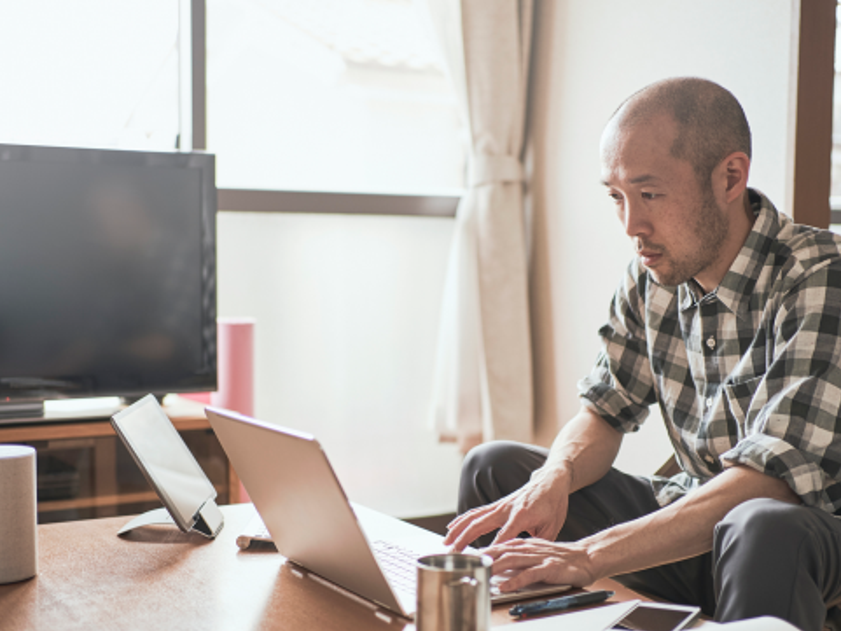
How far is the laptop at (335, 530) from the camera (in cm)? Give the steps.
Edges: (206, 411), (415, 582)
Real span ≈ 29.7 cm
Apparent span = √((415 − 206)² + (582 − 411)²) = 270 px
Focal length ≈ 1070 px
Distance from the camera = focal length × real span ÷ apparent span = 1070 × 29.7 ÷ 270 = 117.7 cm
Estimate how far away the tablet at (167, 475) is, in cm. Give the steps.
Edges: (131, 404), (215, 537)
Real span ≈ 21.7 cm
Apparent span = √((215 − 131)² + (537 − 404)²) = 157 px
Distance from the camera = focal length × real span ÷ apparent span = 1070 × 21.7 ÷ 157 = 147.9 cm
